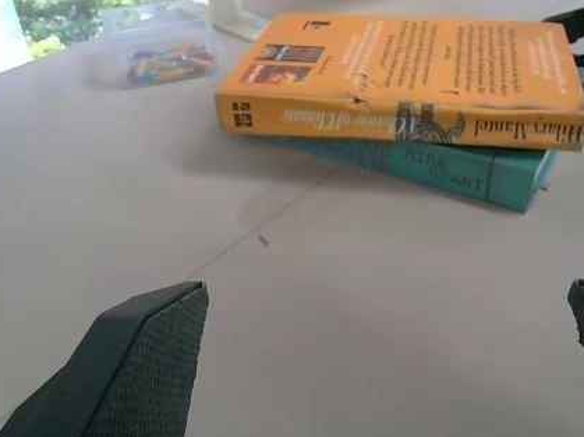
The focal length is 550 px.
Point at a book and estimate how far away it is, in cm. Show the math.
Pixel: (328, 77)
Opposite edges: (231, 71), (582, 88)
Size in pixels = √((582 − 231)² + (88 − 71)²) = 351 px
Real size ≈ 23.4 cm
Distance = focal length × real size ÷ size in pixels = 550 × 23.4 ÷ 351 = 36.7 cm
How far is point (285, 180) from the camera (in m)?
0.370
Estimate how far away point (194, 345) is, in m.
0.097
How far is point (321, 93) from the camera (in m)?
0.354
